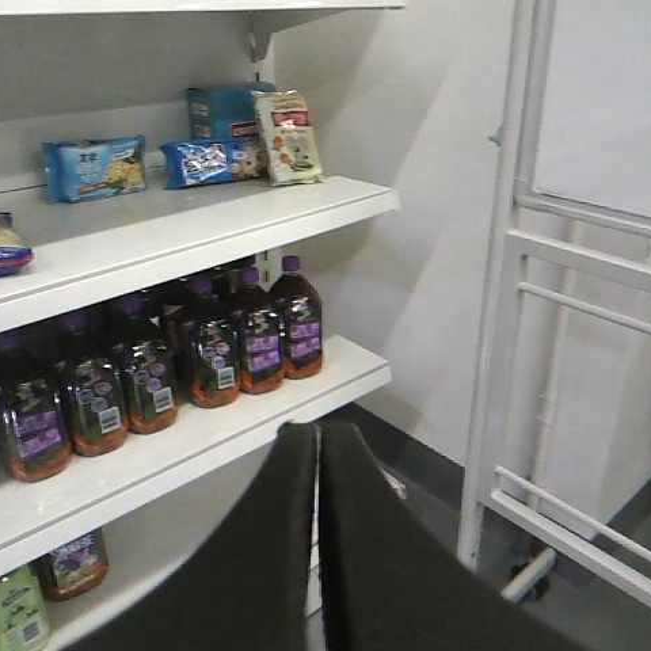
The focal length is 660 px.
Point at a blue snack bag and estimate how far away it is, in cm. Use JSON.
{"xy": [84, 170], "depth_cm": 98.4}
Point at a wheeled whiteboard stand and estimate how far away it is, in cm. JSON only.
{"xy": [510, 478], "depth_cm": 89.7}
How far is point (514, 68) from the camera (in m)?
0.682
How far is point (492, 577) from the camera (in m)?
1.213
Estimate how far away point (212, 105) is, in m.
1.103
